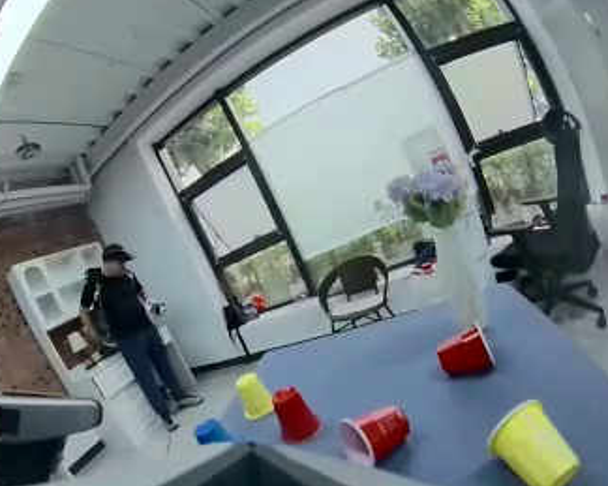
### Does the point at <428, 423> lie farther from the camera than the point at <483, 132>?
no

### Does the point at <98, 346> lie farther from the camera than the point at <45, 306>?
yes

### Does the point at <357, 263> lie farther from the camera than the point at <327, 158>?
no

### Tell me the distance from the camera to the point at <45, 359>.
176cm

